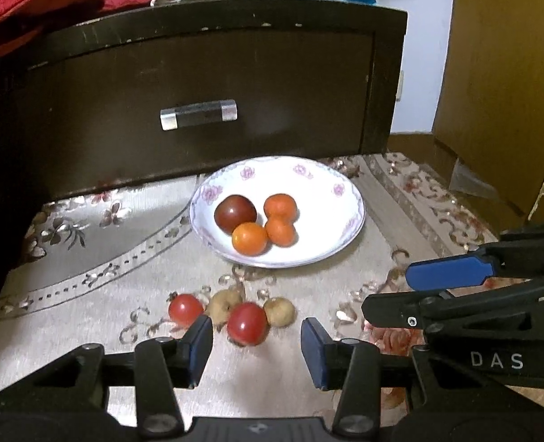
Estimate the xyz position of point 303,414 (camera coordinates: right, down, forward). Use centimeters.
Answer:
(2.4, 13.8, 21.1)

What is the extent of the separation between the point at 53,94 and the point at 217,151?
0.740 feet

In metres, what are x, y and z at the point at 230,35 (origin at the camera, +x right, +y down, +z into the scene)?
(-0.044, -0.211, 0.336)

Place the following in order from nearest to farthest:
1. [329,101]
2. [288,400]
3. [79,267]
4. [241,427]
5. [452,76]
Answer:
[241,427], [288,400], [79,267], [329,101], [452,76]

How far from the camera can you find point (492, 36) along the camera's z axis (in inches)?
24.29

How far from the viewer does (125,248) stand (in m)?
0.341

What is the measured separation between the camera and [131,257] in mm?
330

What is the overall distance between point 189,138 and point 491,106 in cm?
76.6

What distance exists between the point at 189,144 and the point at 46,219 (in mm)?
218

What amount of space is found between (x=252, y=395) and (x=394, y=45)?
43.5 centimetres

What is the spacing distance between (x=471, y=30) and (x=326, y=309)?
881 millimetres

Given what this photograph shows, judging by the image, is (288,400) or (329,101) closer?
(288,400)

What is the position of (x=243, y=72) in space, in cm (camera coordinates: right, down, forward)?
(-3.2, -17.7, 36.9)

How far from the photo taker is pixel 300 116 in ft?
1.393

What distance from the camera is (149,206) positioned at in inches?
15.42

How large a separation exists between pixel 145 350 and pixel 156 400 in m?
0.026

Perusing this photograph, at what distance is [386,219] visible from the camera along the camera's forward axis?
37.5 cm

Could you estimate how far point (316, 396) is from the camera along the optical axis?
0.729ft

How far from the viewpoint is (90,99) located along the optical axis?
0.334 meters

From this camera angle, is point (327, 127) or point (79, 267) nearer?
point (79, 267)

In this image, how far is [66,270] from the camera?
312 mm

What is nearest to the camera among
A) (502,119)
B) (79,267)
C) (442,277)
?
(442,277)

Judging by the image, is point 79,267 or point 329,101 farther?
point 329,101
